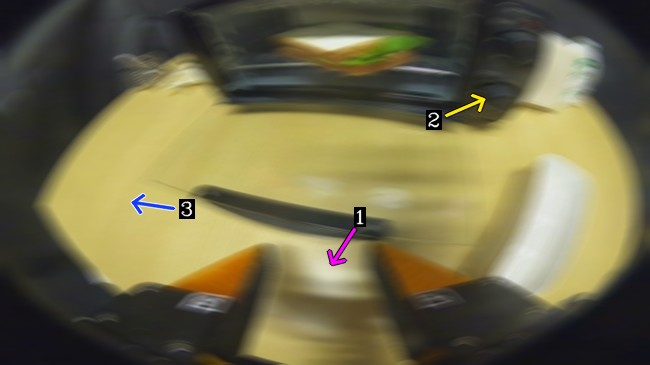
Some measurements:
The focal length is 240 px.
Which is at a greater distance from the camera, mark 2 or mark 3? Mark 3.
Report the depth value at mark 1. 7.2 inches or so.
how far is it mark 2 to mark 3 Best guess: 17.8 inches.
